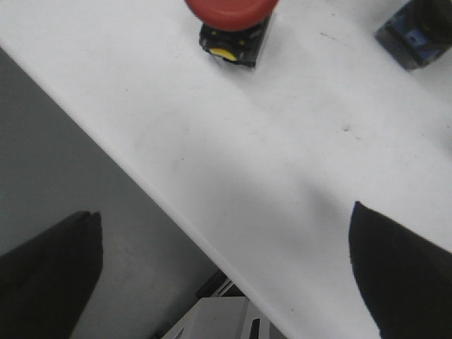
What left-right shift would put the TCP in line with the red button seen at (229, 15)? (Unit: centimeters)

Probably 0.2 centimeters right.

In the gripper frame, how far must I translate up or down so I'm aligned with the yellow button seen at (220, 52)? (Unit: centimeters)

Approximately 5.9 centimeters up.

How much up-down offset separates the red button seen at (229, 15) from the TCP's approach line in the tool frame? (Unit: centimeters)

Moving 7.4 centimeters up aligns it.

Along the direction of approach, how far does the yellow button seen at (220, 52) lie ahead of the tips? (Unit: centimeters)

That'd be 7.3 centimeters.

How much further along its pointing direction must the tool tip go to reach the level of the red button seen at (229, 15)? (Unit: centimeters)

Close to 3.6 centimeters.

